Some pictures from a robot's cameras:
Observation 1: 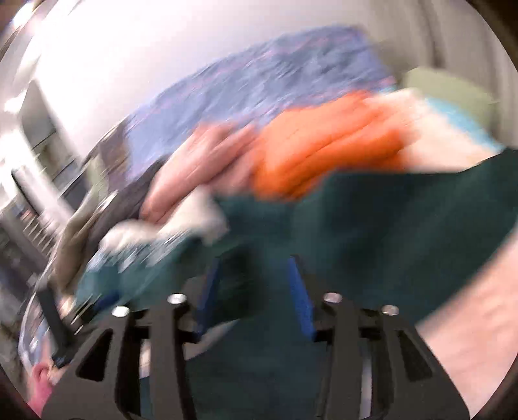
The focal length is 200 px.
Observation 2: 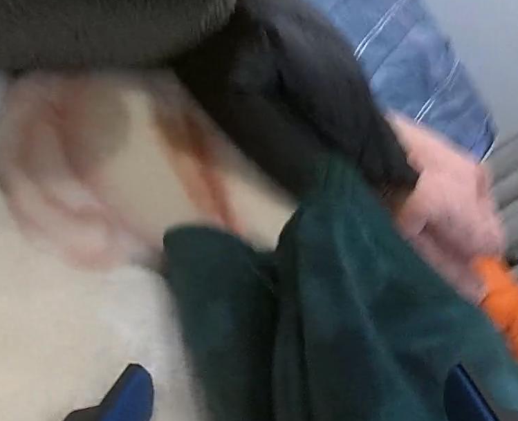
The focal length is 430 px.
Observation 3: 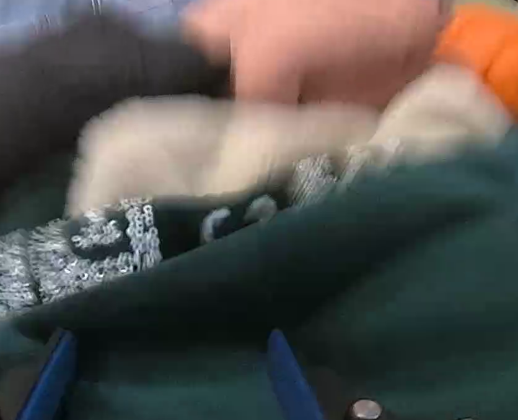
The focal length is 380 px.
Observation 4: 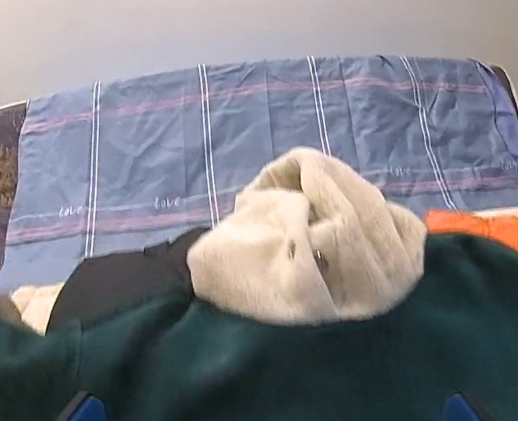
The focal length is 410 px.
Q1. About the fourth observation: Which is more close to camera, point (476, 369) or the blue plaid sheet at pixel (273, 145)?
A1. Point (476, 369)

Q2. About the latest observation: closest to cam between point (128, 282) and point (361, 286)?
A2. Point (361, 286)

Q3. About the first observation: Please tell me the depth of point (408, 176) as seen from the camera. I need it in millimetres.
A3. About 163 millimetres

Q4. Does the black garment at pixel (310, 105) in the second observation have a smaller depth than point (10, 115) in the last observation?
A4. Yes

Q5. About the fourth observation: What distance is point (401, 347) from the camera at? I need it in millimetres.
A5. About 334 millimetres

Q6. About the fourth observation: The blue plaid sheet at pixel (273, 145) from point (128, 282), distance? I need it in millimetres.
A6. About 711 millimetres

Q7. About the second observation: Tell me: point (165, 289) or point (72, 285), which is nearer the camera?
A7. Point (72, 285)

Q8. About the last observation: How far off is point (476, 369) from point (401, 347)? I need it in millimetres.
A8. About 78 millimetres

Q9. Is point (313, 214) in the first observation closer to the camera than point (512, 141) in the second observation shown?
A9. Yes

